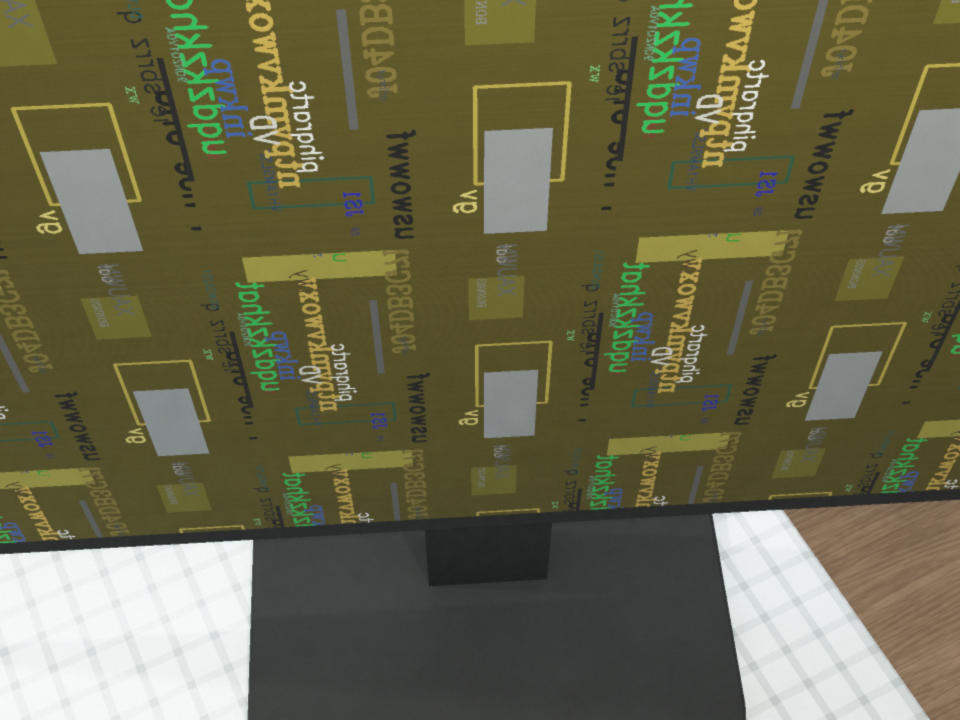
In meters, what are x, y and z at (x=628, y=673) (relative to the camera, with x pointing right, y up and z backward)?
(0.066, -0.140, -0.622)

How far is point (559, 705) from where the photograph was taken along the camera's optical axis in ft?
2.01

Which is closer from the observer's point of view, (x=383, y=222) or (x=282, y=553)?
(x=383, y=222)

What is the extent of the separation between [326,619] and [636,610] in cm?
14.2

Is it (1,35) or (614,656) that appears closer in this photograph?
(1,35)

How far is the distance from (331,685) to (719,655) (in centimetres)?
17.5

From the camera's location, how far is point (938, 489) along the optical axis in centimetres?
57.4

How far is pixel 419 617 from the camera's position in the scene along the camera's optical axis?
0.64 meters

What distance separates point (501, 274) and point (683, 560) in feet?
0.87

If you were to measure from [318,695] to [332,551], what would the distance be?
0.231 feet

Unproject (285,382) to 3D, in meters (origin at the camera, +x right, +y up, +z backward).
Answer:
(-0.067, -0.008, -0.477)

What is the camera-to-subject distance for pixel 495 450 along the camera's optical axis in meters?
0.53

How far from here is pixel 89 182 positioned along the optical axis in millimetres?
387

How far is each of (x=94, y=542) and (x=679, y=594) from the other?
0.863ft

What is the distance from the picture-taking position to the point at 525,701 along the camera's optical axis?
61.5 centimetres

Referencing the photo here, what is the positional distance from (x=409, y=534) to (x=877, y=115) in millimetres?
345

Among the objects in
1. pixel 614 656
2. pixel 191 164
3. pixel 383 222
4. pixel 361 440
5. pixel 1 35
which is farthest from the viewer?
pixel 614 656

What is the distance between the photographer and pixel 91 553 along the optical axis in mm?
666

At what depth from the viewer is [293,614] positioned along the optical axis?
63.8 cm

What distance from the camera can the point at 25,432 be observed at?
0.49 metres

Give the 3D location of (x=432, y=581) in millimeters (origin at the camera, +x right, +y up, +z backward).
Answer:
(-22, -102, -641)

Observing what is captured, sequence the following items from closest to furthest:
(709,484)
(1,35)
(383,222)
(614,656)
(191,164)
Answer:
(1,35)
(191,164)
(383,222)
(709,484)
(614,656)

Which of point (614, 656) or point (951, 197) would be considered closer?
point (951, 197)
